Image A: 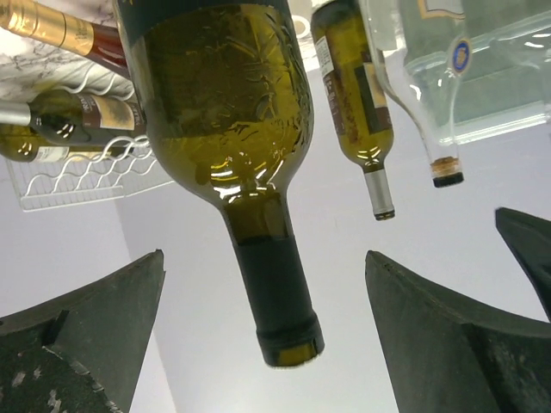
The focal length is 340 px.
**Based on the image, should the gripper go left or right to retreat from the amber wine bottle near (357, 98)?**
left

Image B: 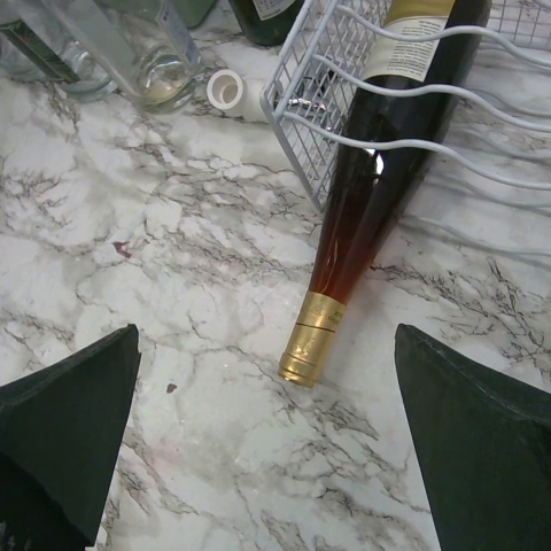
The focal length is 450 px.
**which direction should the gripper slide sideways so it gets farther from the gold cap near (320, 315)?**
left

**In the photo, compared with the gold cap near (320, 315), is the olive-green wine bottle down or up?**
up

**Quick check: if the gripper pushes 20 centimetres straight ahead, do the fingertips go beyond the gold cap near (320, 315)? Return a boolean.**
true

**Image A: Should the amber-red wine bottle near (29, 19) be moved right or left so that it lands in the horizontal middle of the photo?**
right

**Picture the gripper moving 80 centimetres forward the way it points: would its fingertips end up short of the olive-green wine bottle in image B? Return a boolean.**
false

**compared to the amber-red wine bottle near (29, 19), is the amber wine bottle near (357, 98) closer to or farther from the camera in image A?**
farther

